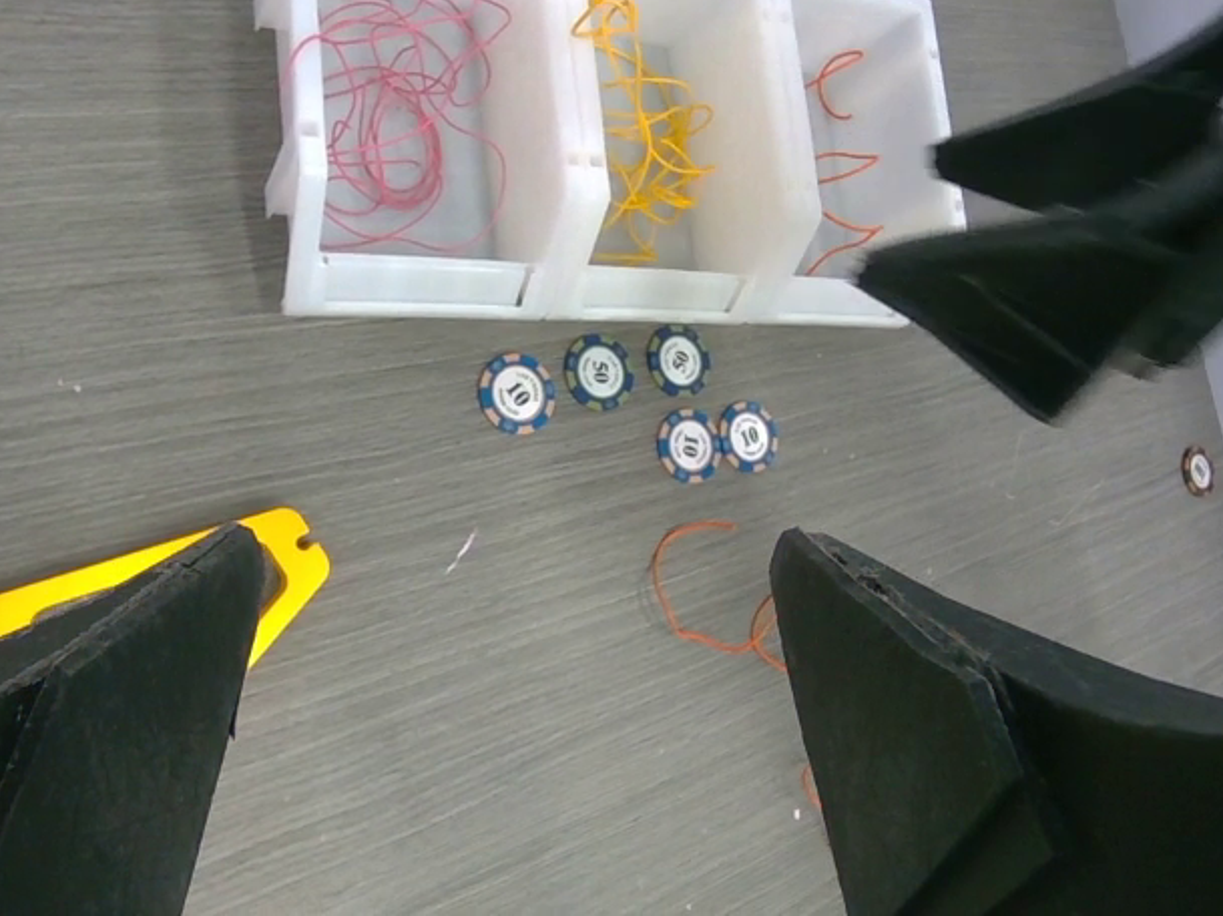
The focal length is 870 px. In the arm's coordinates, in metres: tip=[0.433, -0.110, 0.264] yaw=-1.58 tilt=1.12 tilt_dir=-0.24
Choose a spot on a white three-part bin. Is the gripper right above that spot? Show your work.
White three-part bin: pixel (750, 13)
Where the gripper would land: (283, 580)
Error right in the image ≈ 0.198 m
Error up in the image ≈ 0.282 m
Image right, in the arm's axes = (cos(yaw), sin(yaw)) = (cos(-1.58), sin(-1.58)) = (-0.009, -1.000)
Image up, in the arm's axes = (-sin(yaw), cos(yaw)) = (1.000, -0.009)
Move = error right × image right + error up × image up = 0.198 × (-0.009, -1.000) + 0.282 × (1.000, -0.009) = (0.280, -0.201) m
Goal = tip + move = (0.433, -0.110) + (0.280, -0.201) = (0.713, -0.311) m
Distance to move = √(0.280² + (-0.201)²) = 0.345 m
Lined up (within 0.02 m)? 0.345 ≥ 0.02, so no
